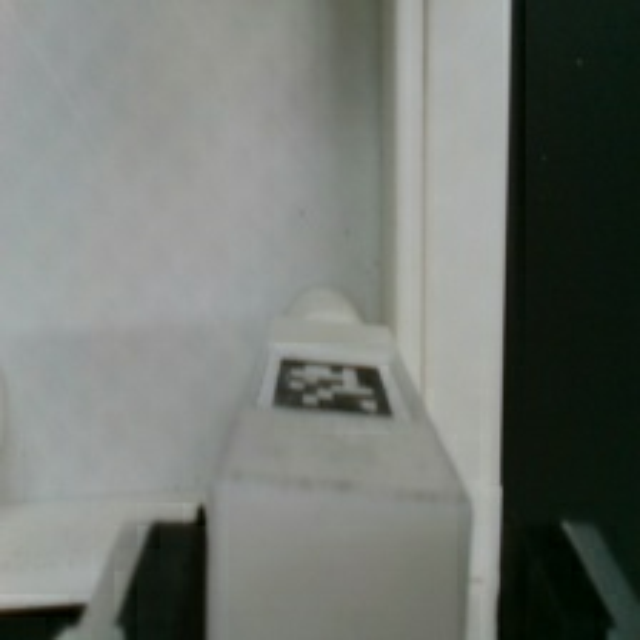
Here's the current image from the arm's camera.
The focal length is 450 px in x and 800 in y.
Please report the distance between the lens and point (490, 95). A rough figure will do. 11cm.
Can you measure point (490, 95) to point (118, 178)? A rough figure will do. 10cm.
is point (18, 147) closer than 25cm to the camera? Yes.
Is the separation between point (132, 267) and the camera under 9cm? No.
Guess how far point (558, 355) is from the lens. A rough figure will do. 15cm.
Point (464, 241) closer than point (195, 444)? Yes.
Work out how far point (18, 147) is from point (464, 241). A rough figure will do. 13cm.
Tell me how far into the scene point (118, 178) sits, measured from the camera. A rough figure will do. 13cm.
